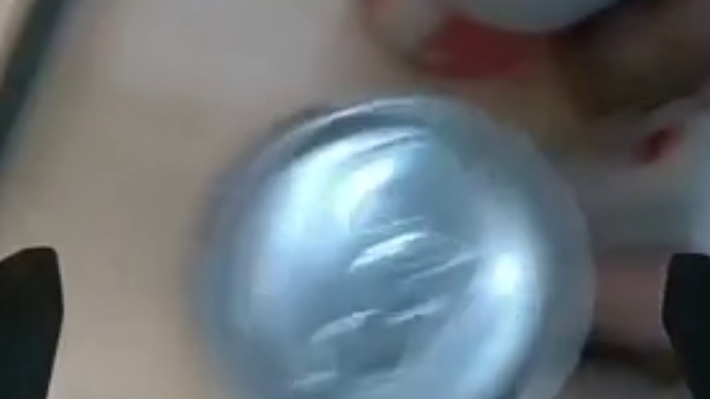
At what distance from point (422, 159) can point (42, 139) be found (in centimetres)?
14.7

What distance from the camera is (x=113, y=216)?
237 mm

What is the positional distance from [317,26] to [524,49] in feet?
0.213

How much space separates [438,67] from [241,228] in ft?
0.435

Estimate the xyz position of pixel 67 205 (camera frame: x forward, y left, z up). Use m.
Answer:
(0.235, 0.083, -0.002)

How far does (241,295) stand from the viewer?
0.415 feet

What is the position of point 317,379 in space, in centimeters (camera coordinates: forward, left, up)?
(12.5, 0.6, -2.6)

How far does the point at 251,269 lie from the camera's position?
0.126 metres

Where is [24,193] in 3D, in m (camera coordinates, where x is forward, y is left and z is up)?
(0.233, 0.095, 0.002)

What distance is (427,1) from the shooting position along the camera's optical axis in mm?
209

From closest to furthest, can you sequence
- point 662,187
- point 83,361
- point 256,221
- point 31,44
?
point 256,221
point 662,187
point 31,44
point 83,361

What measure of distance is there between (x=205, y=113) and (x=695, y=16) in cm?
13.5

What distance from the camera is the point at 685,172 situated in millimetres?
160

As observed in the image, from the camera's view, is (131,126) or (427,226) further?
(131,126)

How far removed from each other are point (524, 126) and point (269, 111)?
80 mm

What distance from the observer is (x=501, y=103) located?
261mm

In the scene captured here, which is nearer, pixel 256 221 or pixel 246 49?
pixel 256 221

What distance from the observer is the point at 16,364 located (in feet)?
0.294

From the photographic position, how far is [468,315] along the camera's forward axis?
128 millimetres

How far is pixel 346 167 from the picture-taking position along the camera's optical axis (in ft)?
0.419

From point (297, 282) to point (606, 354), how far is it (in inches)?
5.01

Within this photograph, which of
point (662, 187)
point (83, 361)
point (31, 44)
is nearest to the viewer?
point (662, 187)

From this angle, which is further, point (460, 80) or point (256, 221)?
point (460, 80)
